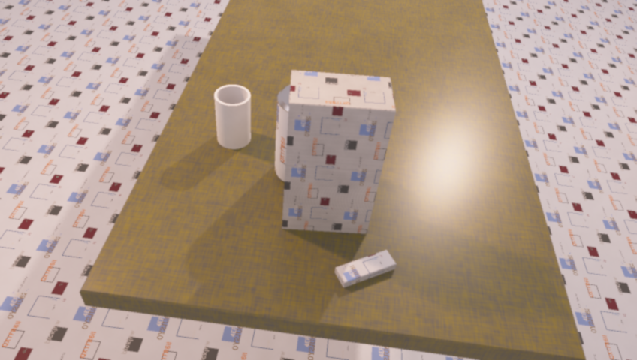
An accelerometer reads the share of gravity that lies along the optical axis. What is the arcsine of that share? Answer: 44°
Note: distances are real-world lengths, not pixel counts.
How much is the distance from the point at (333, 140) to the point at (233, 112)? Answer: 0.199 metres
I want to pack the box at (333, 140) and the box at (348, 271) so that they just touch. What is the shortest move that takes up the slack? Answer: 0.035 metres
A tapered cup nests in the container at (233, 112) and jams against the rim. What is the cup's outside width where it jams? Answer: 0.041 metres
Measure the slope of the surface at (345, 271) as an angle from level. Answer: 0°
